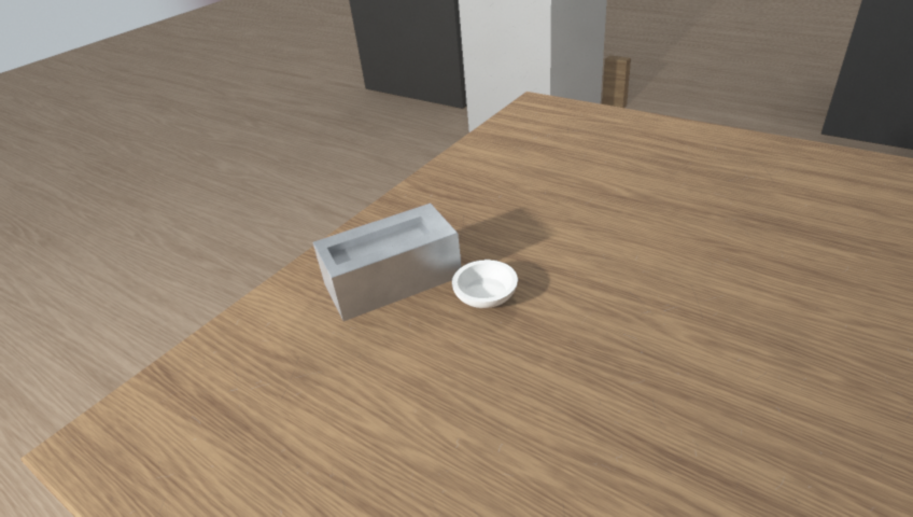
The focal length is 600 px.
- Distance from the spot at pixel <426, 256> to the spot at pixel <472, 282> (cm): 4.4
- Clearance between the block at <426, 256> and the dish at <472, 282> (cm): 0.5
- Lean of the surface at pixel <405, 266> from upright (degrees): 0
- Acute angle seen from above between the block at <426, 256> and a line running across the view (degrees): 26
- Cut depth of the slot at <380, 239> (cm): 0.7
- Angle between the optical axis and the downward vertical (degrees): 53
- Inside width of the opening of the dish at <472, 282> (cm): 4.3
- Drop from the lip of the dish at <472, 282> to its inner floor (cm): 1.1
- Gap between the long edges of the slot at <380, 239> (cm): 2.6
